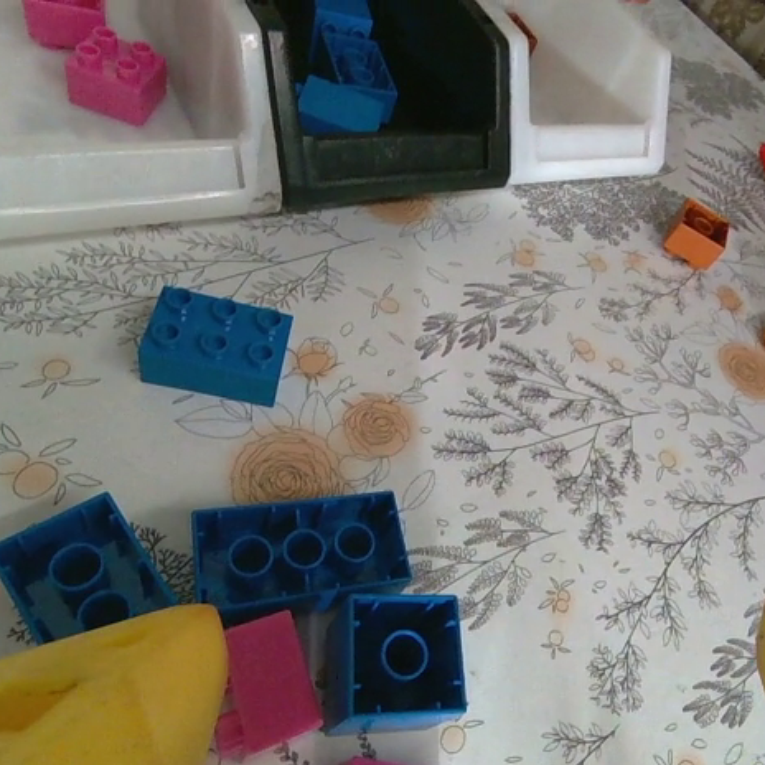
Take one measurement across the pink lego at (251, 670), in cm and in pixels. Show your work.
True size ≈ 3.1 cm
Edges: (239, 627), (274, 746)
Size in pixels = √((274 - 239)² + (746 - 627)²) = 124 px
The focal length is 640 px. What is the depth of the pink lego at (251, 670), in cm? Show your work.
Depth = focal length × true size / size in pixels = 640 × 3.1 / 124 = 16.0 cm
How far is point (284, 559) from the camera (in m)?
0.20
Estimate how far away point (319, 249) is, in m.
0.30
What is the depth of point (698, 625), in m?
0.26
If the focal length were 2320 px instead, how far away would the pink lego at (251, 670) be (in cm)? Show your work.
Depth = focal length × true size / size in pixels = 2320 × 3.1 / 124 = 58.0 cm
